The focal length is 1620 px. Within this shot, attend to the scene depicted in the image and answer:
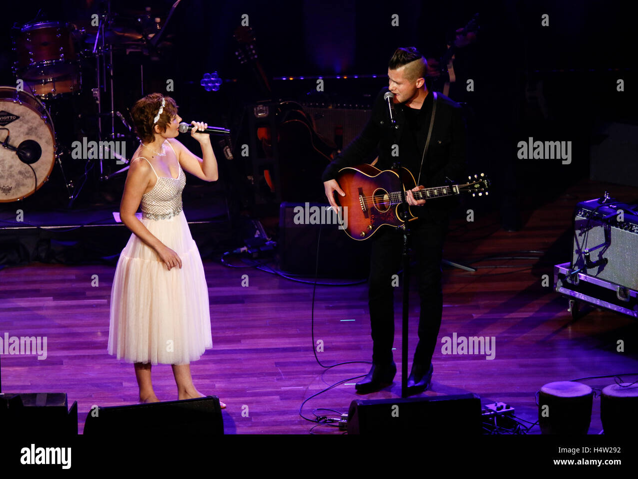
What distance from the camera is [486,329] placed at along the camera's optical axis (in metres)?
12.3

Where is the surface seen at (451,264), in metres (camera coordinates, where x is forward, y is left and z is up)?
(15.46, -1.27, -0.24)

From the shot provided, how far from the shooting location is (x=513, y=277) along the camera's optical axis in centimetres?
1477

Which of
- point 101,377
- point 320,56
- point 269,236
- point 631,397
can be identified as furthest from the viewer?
point 320,56

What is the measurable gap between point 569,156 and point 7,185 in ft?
28.9

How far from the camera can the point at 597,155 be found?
2168 centimetres

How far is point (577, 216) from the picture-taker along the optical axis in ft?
42.1

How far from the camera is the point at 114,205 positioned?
17.3 m

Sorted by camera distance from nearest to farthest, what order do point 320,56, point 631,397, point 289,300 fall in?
1. point 631,397
2. point 289,300
3. point 320,56

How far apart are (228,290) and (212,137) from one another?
4.79 metres

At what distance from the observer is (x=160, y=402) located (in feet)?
24.3

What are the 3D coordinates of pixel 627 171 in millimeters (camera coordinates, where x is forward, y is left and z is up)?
(20980, -4008, 880)

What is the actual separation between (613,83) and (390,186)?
12.8m

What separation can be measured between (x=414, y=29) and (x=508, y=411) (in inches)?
457

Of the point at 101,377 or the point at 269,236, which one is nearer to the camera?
the point at 101,377

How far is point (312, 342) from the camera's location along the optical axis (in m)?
11.9

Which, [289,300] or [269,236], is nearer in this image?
[289,300]

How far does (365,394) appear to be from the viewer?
10.1 m

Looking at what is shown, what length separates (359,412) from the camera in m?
7.45

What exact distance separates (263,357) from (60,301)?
3.02 m

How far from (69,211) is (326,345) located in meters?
5.90

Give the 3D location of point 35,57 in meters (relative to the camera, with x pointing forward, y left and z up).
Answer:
(17.10, 3.00, 1.92)

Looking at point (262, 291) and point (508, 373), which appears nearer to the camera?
point (508, 373)
